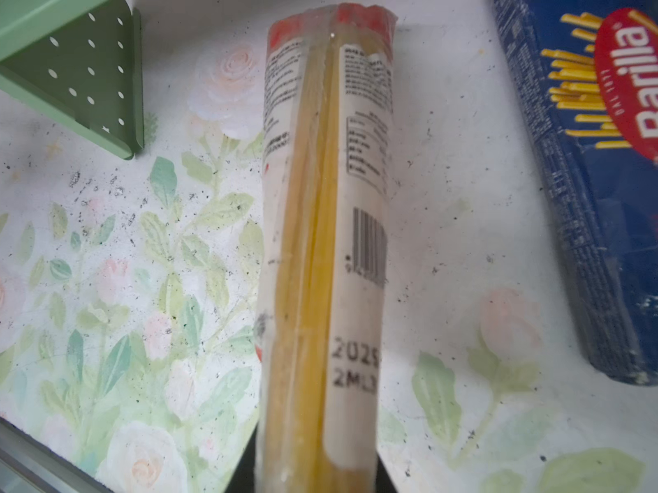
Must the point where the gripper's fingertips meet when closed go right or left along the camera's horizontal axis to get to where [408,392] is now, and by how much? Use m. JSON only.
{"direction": "right", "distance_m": 0.061}

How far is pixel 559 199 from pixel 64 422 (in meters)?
0.429

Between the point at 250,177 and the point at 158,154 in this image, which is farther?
the point at 158,154

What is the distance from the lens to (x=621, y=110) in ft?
0.509

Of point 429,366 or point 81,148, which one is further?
point 81,148

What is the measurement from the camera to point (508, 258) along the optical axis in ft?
0.625

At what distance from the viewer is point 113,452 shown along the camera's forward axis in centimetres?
22.1

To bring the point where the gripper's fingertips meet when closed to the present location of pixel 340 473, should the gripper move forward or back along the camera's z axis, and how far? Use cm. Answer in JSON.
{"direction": "back", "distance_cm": 4.0}

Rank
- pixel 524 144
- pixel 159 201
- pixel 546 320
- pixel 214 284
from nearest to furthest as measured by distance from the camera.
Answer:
pixel 546 320
pixel 524 144
pixel 214 284
pixel 159 201

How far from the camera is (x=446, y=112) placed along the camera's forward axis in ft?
0.709

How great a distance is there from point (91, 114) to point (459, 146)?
12.21 inches

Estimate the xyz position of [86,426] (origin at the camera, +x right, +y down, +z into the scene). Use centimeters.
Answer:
(-22.4, 15.5, 23.1)

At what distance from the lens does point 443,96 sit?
21.9cm

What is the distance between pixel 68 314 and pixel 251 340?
20.7 centimetres

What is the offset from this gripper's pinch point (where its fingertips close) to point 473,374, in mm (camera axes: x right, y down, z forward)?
(100, 22, 90)

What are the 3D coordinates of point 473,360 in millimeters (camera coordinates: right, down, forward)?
(92, 70, 183)

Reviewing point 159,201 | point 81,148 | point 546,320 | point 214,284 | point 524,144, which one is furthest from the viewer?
point 81,148

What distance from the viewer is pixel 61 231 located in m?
0.281

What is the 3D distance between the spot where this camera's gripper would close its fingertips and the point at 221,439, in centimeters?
16.2

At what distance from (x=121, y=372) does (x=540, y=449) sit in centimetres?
32.2

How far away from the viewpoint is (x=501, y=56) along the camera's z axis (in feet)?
0.708

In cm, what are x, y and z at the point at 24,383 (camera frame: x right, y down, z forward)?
(-31.5, 13.2, 25.5)

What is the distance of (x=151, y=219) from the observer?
25.9 cm

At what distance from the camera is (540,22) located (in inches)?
7.03

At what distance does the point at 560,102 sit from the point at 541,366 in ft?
0.473

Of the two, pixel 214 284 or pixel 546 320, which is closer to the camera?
pixel 546 320

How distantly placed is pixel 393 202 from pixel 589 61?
12.0cm
